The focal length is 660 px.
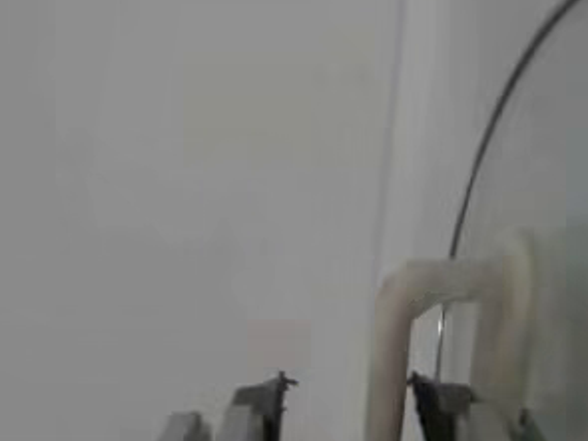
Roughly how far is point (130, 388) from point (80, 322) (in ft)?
0.22

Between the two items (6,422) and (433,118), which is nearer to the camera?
(433,118)

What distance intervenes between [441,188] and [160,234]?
0.778 ft

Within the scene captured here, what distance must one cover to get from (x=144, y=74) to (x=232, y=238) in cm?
14.4

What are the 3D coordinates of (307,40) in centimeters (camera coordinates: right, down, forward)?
(1.1, -14.3, 53.2)

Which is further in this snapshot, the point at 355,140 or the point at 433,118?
the point at 355,140

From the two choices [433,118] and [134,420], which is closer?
[433,118]

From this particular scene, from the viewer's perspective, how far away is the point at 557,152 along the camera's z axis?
0.23 meters

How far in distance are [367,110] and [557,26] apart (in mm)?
304

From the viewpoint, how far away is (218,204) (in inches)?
20.90

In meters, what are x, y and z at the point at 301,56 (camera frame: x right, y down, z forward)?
(0.007, -0.130, 0.532)

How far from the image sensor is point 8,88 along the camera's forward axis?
50.6 centimetres

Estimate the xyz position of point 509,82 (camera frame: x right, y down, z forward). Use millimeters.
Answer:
(92, -59, 281)

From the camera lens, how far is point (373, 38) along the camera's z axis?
0.54 m

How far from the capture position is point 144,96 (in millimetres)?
519

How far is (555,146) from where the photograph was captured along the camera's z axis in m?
0.24

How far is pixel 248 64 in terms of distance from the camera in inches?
20.76

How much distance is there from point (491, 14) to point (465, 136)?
62 mm

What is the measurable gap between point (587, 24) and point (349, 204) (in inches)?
13.22

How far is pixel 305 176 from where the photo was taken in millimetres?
539

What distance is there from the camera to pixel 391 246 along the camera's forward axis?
0.53 metres
